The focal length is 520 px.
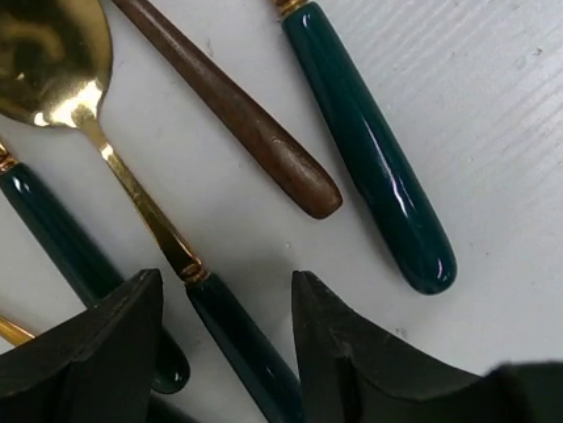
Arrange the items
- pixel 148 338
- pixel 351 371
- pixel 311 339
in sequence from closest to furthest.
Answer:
pixel 351 371
pixel 311 339
pixel 148 338

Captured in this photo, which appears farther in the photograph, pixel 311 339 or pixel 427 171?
pixel 427 171

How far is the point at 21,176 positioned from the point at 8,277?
0.04 m

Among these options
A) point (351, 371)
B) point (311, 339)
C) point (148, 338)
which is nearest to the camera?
point (351, 371)

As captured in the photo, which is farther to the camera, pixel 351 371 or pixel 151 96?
pixel 151 96

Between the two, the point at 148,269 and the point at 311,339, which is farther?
the point at 148,269

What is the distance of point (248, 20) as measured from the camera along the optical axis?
0.431 feet

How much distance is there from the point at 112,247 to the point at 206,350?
0.145 ft

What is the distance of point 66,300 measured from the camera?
6.19 inches

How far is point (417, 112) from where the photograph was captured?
0.14m

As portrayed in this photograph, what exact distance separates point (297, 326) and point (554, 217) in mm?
77

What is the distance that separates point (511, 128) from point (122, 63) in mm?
104

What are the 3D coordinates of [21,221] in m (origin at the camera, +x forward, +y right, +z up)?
(0.150, -0.079, -0.003)

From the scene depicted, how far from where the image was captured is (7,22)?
12.7 centimetres

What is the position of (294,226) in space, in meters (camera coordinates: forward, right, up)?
(0.148, 0.004, -0.004)

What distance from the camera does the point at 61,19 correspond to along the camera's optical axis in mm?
127

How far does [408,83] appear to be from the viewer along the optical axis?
5.33 inches

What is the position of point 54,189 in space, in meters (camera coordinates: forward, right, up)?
(0.146, -0.067, 0.006)

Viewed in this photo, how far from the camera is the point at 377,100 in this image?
137mm

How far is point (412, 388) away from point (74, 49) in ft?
0.38

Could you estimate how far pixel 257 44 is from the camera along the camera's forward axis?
0.13 m

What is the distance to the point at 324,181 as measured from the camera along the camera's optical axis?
5.41 inches

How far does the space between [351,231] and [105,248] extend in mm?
73
